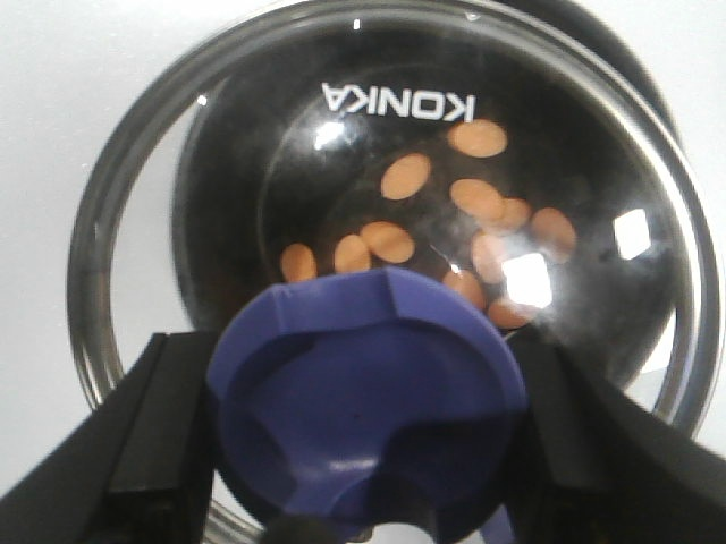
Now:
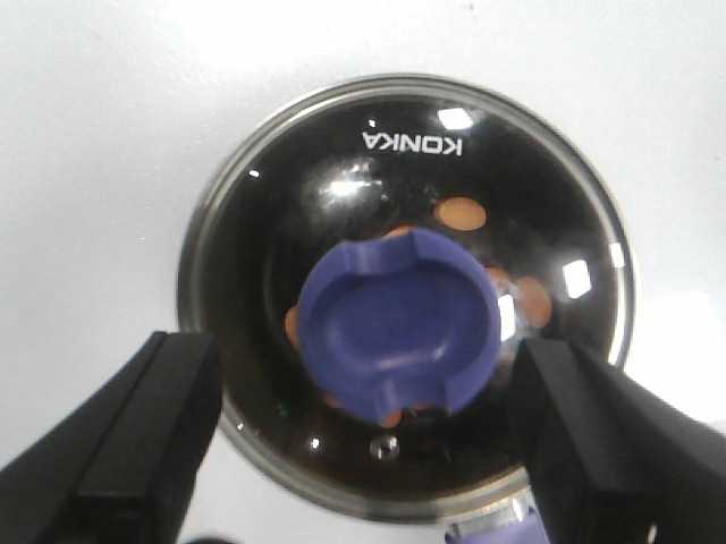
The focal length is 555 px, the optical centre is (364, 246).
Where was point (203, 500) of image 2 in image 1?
hidden
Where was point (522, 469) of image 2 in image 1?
hidden
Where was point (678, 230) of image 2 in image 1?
[707, 156]
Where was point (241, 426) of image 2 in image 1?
hidden
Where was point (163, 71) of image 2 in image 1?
out of view
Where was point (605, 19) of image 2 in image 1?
out of view
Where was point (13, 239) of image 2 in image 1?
out of view
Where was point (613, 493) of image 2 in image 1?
on the gripper
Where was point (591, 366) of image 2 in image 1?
on the gripper
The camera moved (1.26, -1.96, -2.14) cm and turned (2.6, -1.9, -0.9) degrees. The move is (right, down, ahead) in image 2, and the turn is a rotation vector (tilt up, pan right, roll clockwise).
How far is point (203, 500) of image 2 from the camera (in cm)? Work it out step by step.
Match in image 1: hidden, so can't triangulate
Depth ≈ 30.8 cm
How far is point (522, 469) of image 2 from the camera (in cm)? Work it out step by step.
Match in image 1: hidden, so can't triangulate
Depth ≈ 20.9 cm
